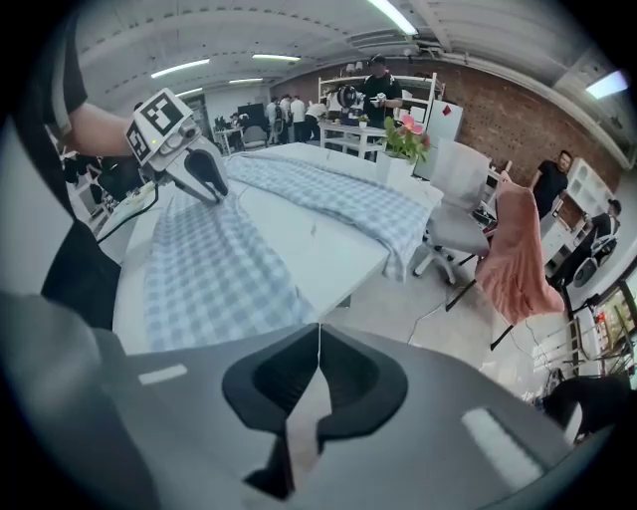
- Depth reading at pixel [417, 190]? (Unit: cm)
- 31.5 cm, roughly.
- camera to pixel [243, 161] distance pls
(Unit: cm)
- The camera is 44.2 cm from pixel [243, 161].
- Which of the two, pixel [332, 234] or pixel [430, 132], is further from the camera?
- Pixel [430, 132].
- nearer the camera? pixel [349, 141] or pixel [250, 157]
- Looks like pixel [250, 157].
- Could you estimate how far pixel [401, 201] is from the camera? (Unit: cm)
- 26.6 cm.
